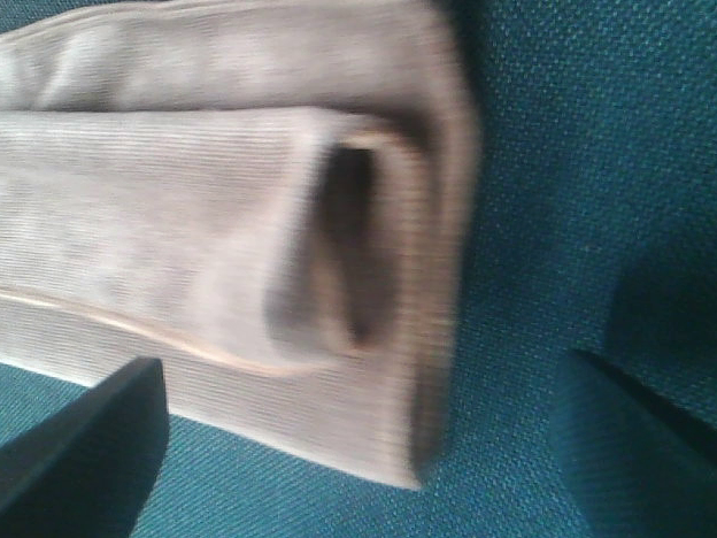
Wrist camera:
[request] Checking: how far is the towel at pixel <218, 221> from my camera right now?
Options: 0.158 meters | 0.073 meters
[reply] 0.158 meters
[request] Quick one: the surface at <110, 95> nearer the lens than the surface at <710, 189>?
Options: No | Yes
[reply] No
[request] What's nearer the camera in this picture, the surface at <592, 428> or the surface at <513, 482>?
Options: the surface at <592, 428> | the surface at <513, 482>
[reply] the surface at <592, 428>
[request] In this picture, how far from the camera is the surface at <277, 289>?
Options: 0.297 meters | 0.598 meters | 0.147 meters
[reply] 0.147 meters
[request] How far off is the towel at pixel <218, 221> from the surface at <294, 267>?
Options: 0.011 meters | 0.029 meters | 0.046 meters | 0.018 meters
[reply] 0.029 meters
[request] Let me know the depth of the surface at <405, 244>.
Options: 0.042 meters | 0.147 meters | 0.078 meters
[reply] 0.147 meters
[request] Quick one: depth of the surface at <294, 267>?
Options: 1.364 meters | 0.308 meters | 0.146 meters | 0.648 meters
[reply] 0.146 meters
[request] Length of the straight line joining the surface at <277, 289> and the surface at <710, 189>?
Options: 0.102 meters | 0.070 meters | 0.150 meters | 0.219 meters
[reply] 0.102 meters
